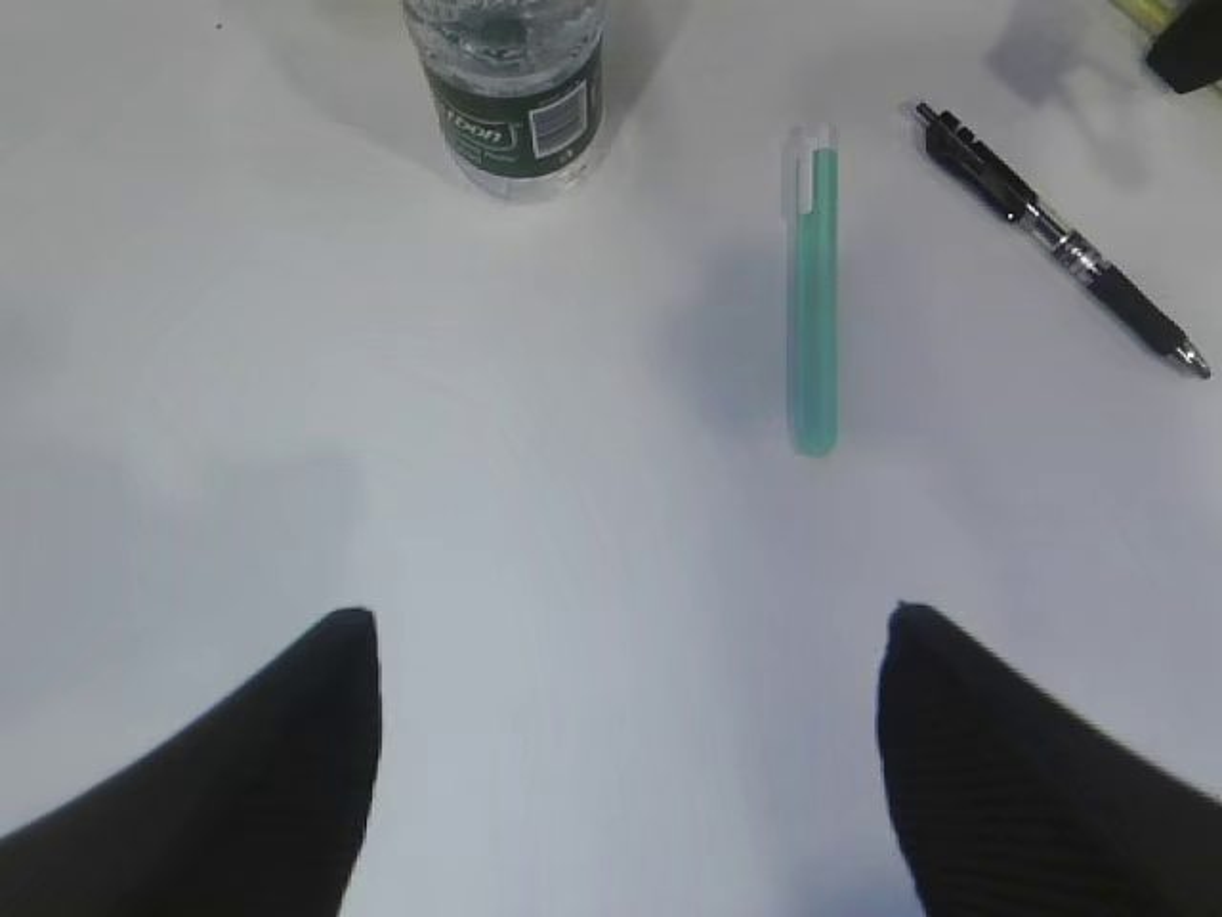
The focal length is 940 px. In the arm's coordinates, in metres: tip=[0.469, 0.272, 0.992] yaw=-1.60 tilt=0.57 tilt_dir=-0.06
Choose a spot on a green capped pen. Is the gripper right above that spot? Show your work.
Green capped pen: pixel (816, 287)
Where the gripper would land: (608, 637)
Offset right in the picture ≈ 0.076 m
Offset up in the picture ≈ 0.127 m
Picture right, in the arm's axes = (cos(yaw), sin(yaw)) = (cos(-1.60), sin(-1.60)) = (-0.029, -1.000)
Picture up, in the arm's axes = (-sin(yaw), cos(yaw)) = (1.000, -0.029)
Move = offset right × picture right + offset up × picture up = 0.076 × (-0.029, -1.000) + 0.127 × (1.000, -0.029) = (0.125, -0.080) m
Goal = tip + move = (0.469, 0.272) + (0.125, -0.080) = (0.594, 0.192) m
Distance to move = √(0.125² + (-0.080)²) = 0.148 m
Lined up (within 0.02 m)? 0.148 ≥ 0.02, so no
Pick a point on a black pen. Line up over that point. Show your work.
Black pen: pixel (1060, 237)
Where the gripper would land: (608, 637)
Offset right in the picture ≈ 0.169 m
Offset up in the picture ≈ 0.149 m
Picture right, in the arm's axes = (cos(yaw), sin(yaw)) = (cos(-1.60), sin(-1.60)) = (-0.029, -1.000)
Picture up, in the arm's axes = (-sin(yaw), cos(yaw)) = (1.000, -0.029)
Move = offset right × picture right + offset up × picture up = 0.169 × (-0.029, -1.000) + 0.149 × (1.000, -0.029) = (0.144, -0.173) m
Goal = tip + move = (0.469, 0.272) + (0.144, -0.173) = (0.613, 0.099) m
Distance to move = √(0.144² + (-0.173)²) = 0.225 m
Lined up before the move (within 0.02 m)? 0.225 ≥ 0.02, so no
